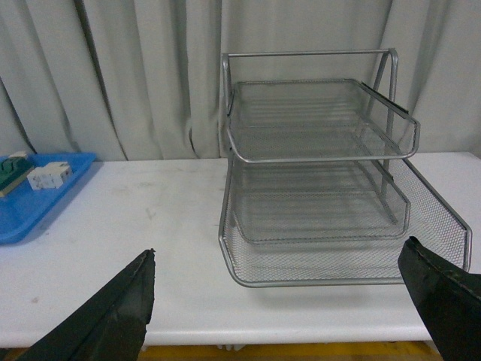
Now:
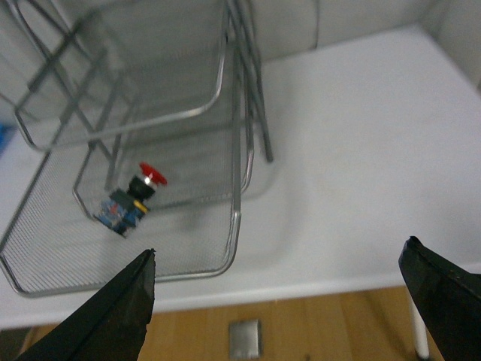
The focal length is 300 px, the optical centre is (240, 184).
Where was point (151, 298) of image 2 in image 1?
on the gripper
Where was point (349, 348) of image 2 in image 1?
out of view
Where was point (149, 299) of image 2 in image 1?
on the gripper
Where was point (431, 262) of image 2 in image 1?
on the gripper
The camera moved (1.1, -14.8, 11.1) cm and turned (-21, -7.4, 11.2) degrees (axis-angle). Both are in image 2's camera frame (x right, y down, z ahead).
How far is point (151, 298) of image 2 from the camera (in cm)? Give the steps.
In image 1: it moves with the camera, so can't triangulate
Depth by eye ~ 9.5 cm
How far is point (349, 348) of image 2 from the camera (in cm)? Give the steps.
In image 1: out of view, so can't triangulate
Depth by eye ~ 89.3 cm
